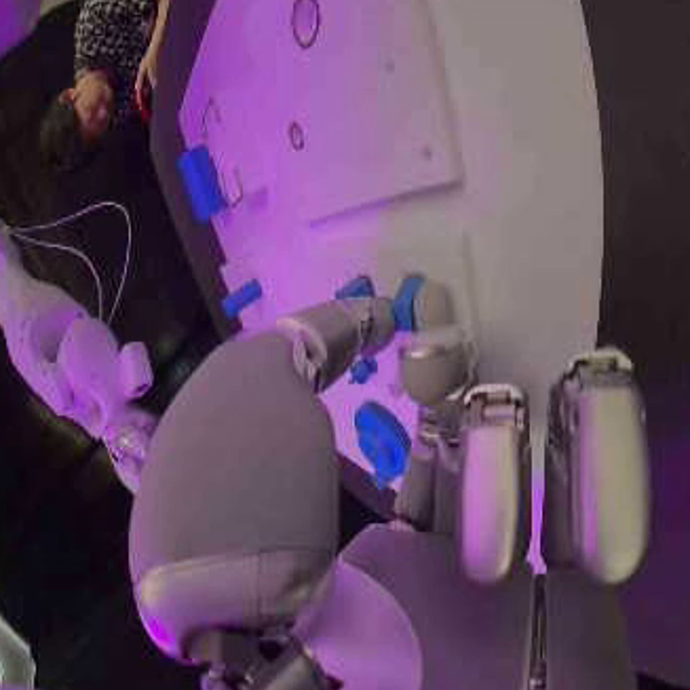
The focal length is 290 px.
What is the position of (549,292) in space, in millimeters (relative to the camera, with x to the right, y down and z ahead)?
(75, -17, 88)

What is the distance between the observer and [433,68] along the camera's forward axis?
8.1 centimetres

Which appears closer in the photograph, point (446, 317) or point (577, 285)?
point (577, 285)

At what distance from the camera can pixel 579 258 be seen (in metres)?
0.075

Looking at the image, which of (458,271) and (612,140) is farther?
(458,271)

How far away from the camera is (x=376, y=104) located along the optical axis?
0.333ft

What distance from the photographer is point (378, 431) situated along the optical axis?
0.693ft

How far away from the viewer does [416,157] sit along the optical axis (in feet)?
0.328

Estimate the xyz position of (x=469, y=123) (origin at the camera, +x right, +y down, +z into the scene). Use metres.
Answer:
(0.042, -0.064, 0.085)

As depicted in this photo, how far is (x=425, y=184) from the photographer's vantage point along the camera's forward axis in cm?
10.3

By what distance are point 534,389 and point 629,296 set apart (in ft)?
0.176

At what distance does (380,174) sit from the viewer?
0.380 feet

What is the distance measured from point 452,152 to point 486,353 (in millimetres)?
72

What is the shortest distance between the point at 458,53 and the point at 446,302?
80mm

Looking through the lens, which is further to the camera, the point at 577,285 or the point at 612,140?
the point at 577,285

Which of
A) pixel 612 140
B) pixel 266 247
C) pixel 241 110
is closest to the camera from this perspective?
pixel 612 140

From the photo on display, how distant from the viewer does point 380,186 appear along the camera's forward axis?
11.9 centimetres

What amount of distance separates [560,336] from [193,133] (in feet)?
1.166

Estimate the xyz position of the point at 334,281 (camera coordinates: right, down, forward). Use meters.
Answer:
(-0.007, -0.032, 0.180)

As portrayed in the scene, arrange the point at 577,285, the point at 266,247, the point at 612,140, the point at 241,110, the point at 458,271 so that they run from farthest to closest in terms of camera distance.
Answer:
the point at 266,247
the point at 241,110
the point at 458,271
the point at 577,285
the point at 612,140

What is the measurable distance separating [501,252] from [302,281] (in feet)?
0.482

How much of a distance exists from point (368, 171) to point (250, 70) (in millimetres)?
110

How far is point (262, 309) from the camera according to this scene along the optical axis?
29.5 centimetres
